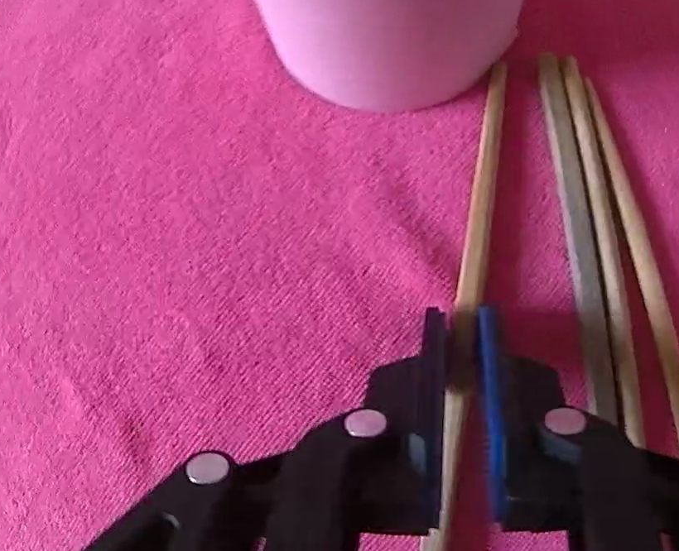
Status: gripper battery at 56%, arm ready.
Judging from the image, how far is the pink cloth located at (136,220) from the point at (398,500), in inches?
~4.4 inches.

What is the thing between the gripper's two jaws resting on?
The pink cloth

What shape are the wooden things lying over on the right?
They are long, thin and straight, like sticks.

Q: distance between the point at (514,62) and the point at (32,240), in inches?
~6.6 inches.

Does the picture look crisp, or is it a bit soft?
A bit soft

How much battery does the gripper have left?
56%

